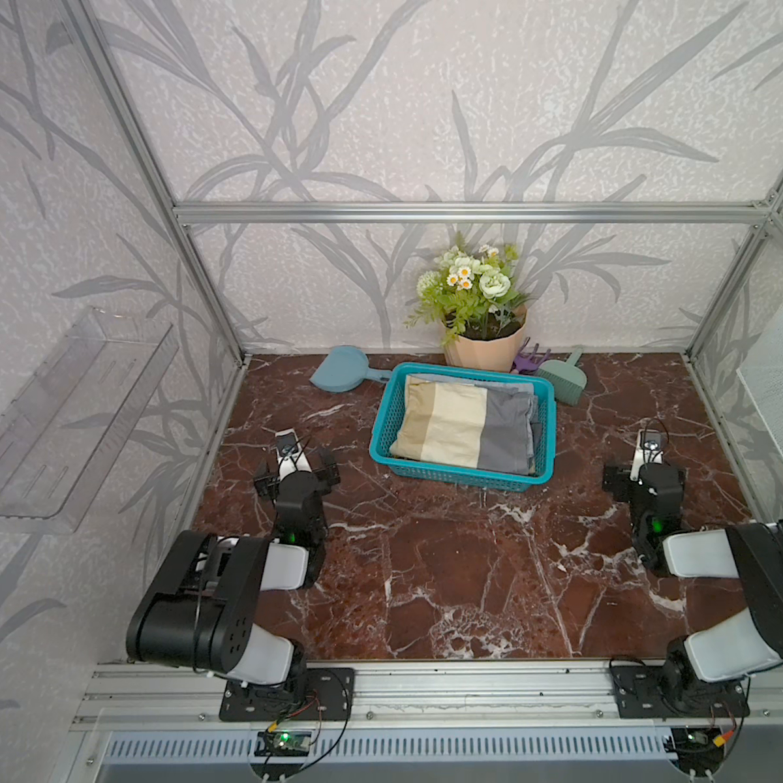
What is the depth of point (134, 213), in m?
0.880
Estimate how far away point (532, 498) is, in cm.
97.5
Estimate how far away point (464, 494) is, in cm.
98.1
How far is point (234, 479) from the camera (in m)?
0.997
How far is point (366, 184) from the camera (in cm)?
93.8
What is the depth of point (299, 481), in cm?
72.3
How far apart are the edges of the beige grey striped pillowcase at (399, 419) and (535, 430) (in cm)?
27.8
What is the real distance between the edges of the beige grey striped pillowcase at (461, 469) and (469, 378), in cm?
20.7
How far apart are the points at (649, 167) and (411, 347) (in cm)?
67.2
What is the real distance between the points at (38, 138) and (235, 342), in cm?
60.3
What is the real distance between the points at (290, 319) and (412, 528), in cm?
61.0
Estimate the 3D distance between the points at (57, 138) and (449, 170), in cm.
62.1
